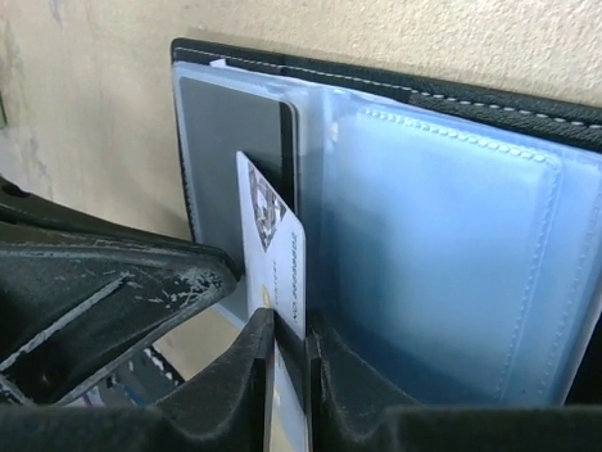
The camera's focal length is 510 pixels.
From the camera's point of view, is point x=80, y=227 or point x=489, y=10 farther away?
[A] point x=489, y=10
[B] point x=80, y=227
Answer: [B]
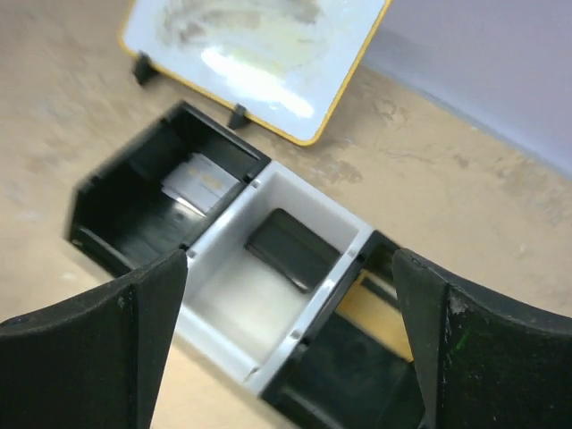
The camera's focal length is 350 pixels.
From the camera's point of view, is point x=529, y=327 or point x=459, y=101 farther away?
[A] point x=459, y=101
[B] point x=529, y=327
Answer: [A]
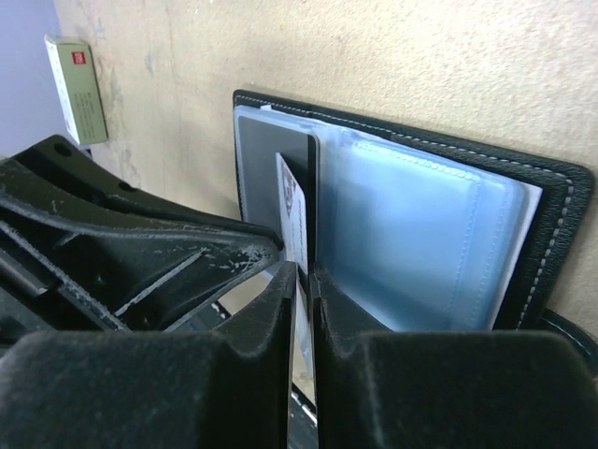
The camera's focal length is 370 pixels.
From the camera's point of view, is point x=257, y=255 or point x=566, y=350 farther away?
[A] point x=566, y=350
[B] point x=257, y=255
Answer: [B]
